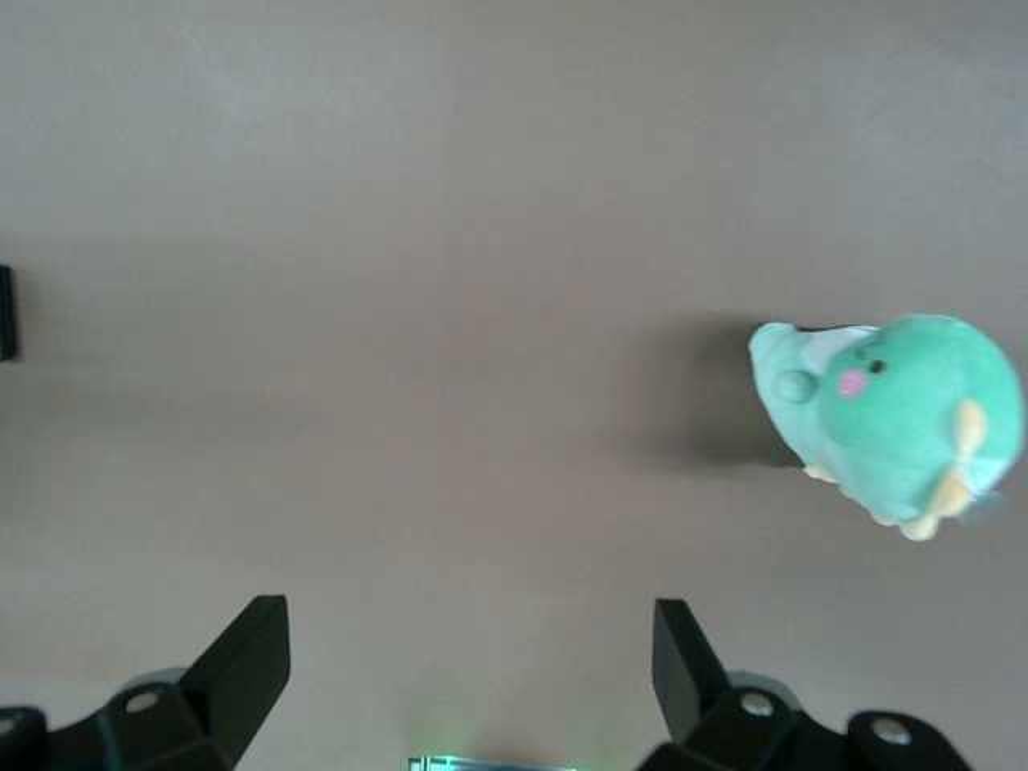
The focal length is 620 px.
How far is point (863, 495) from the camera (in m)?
0.380
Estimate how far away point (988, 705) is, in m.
0.599
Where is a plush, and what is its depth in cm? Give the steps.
Position in the image: (901, 413)
Opposite edges: (883, 326), (895, 525)
Size in pixels = sqrt((895 - 883)^2 + (525 - 326)^2) = 199 px
True size ≈ 12.0 cm
Distance = focal length * true size / size in pixels = 620 * 12.0 / 199 = 37.4 cm
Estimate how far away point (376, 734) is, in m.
0.648
